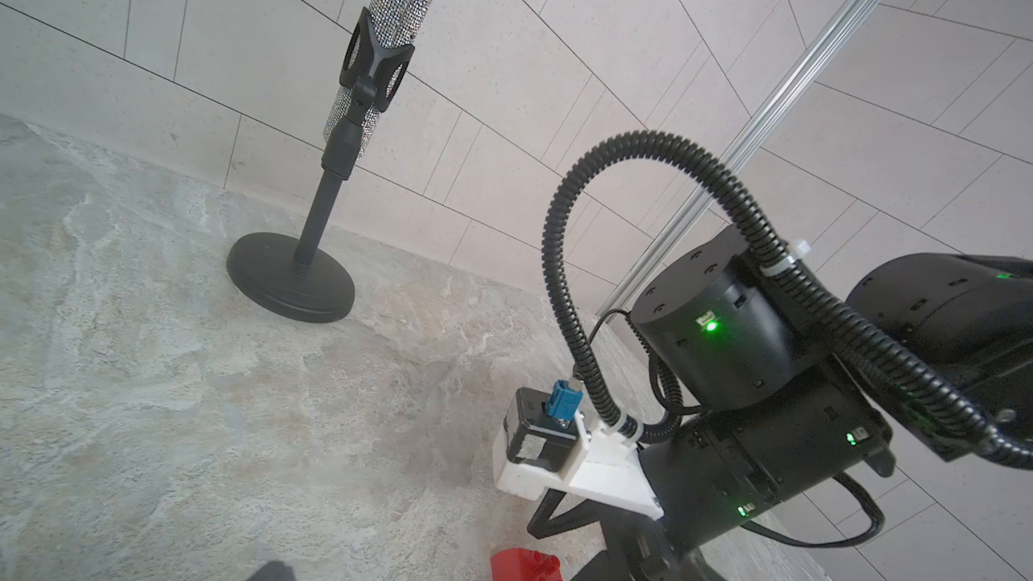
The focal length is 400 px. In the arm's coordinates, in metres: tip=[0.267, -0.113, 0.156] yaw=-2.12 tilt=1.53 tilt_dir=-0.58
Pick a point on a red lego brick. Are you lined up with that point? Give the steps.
Red lego brick: at (527, 573)
Where the gripper would land if lowered vertically: below the picture
Offset right in the picture ~ 0.098 m
Offset up in the picture ~ 0.098 m
Picture right, in the arm's axes = (cos(yaw), sin(yaw)) = (cos(-2.12), sin(-2.12)) = (-0.522, -0.853)
Picture up, in the arm's axes = (-sin(yaw), cos(yaw)) = (0.853, -0.522)
Move = offset right * picture right + offset up * picture up = 0.098 * (-0.522, -0.853) + 0.098 * (0.853, -0.522) = (0.032, -0.135) m
New position = tip + move = (0.267, -0.113) + (0.032, -0.135) = (0.299, -0.248) m
Distance to move = sqrt(0.032**2 + (-0.135)**2) = 0.139 m
Lined up (within 0.02 m)? 0.139 >= 0.02, so no
